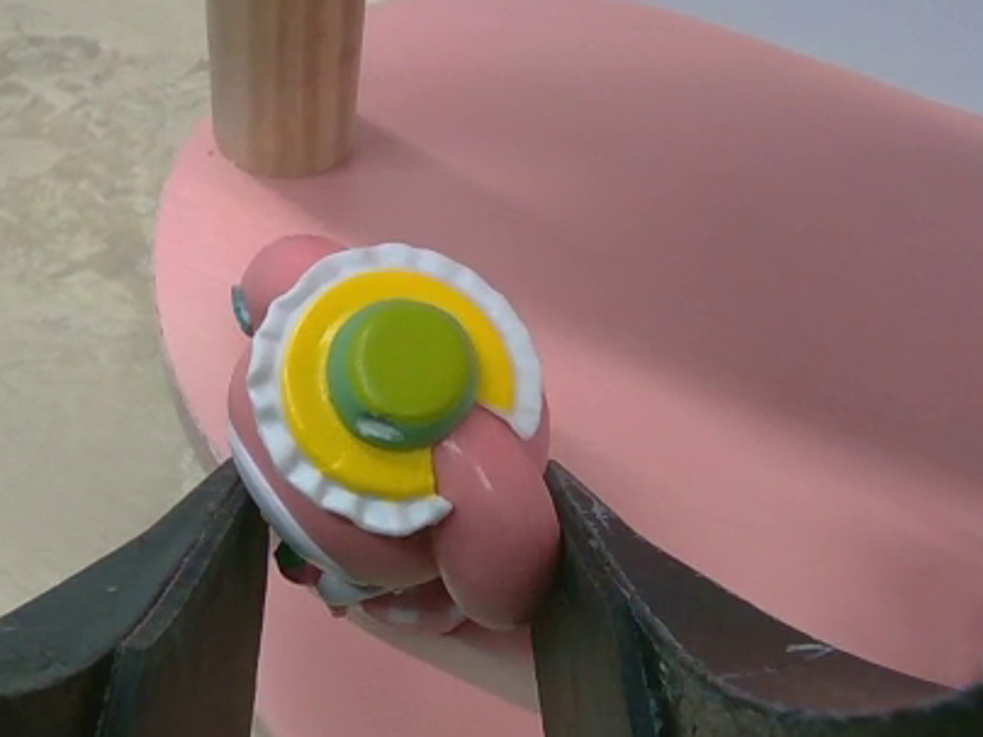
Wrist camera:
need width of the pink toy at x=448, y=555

1.5 inches.

